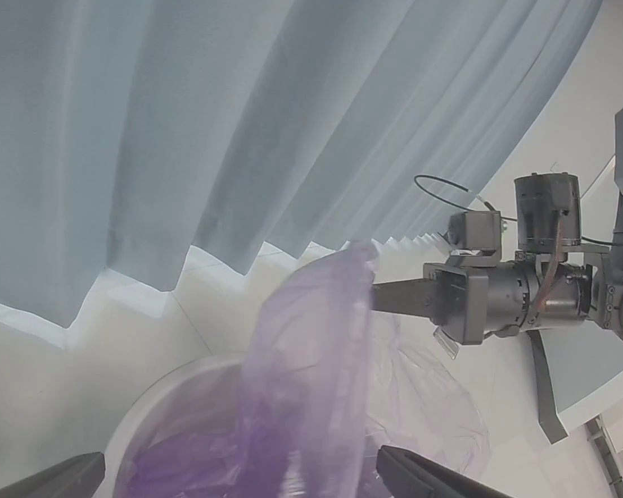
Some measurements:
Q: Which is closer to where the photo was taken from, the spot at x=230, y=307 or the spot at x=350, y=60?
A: the spot at x=350, y=60
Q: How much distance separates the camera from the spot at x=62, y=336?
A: about 31.2 cm
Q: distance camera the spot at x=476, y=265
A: about 21.4 cm
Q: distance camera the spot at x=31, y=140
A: about 17.2 cm
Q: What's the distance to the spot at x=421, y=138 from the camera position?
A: about 78.8 cm
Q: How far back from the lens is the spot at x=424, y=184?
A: about 108.0 cm
